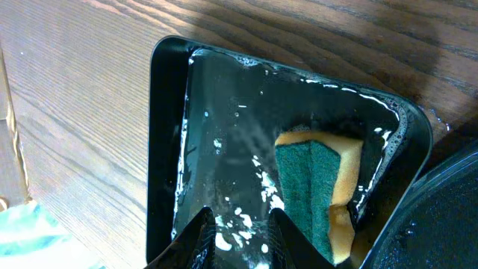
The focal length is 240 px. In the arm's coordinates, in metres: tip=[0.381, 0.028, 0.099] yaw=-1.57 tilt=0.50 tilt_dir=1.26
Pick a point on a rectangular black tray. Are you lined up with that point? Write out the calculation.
Rectangular black tray: pixel (168, 149)
Going straight down, the gripper lands at: (292, 156)
Error right in the picture ≈ -0.132 m
Error up in the picture ≈ -0.029 m (as if seen from straight overhead; perspective puts the point's pixel above the landing spot)
Picture right, in the arm's axes = (cos(yaw), sin(yaw)) = (cos(-1.57), sin(-1.57)) = (0.001, -1.000)
Picture up, in the arm's axes = (-sin(yaw), cos(yaw)) = (1.000, 0.001)
Move = error right × picture right + error up × picture up = -0.132 × (0.001, -1.000) + (-0.029) × (1.000, 0.001) = (-0.029, 0.132) m
New position = tip + move = (0.381, 0.028) + (-0.029, 0.132) = (0.352, 0.160) m
Length of the move = √((-0.029)² + 0.132²) = 0.135 m
Lined up (within 0.02 m)? 0.135 ≥ 0.02, so no
